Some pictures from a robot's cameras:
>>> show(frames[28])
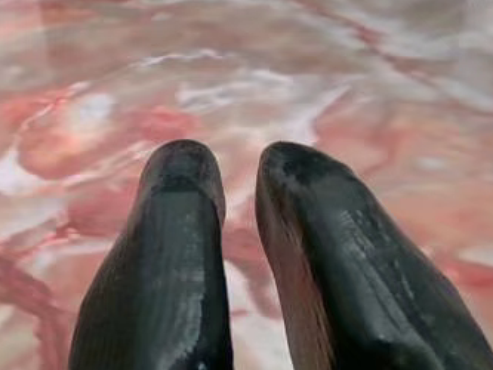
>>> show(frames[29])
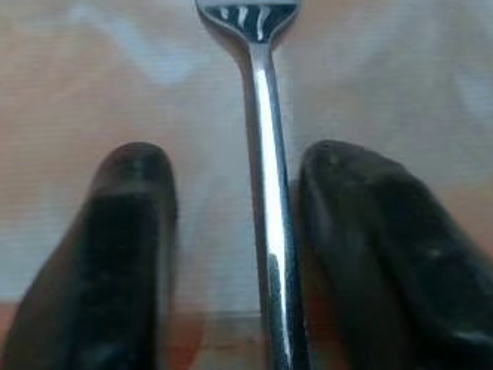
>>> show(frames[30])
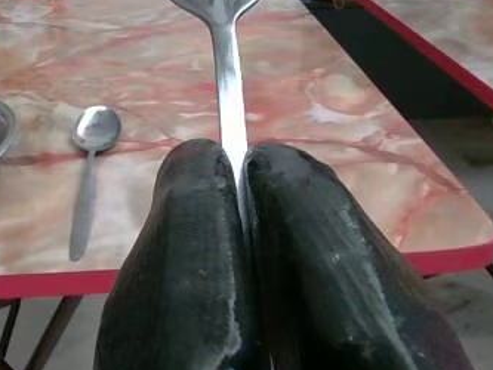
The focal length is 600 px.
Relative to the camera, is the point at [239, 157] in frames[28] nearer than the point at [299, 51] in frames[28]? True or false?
true
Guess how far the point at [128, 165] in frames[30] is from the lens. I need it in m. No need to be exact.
around 0.46 meters
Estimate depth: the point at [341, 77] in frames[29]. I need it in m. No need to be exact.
around 0.12 meters
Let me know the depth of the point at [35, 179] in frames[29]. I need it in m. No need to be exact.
around 0.11 meters
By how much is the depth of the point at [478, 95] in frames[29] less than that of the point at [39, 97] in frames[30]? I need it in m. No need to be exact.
0.45 meters
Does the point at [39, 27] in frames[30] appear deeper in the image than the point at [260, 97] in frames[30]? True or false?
true
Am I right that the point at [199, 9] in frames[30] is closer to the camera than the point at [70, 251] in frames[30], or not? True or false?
true
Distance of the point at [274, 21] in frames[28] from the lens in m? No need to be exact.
around 0.49 meters
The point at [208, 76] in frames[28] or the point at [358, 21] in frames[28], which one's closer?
the point at [208, 76] in frames[28]
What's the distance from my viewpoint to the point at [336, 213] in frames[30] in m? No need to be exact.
around 0.07 meters
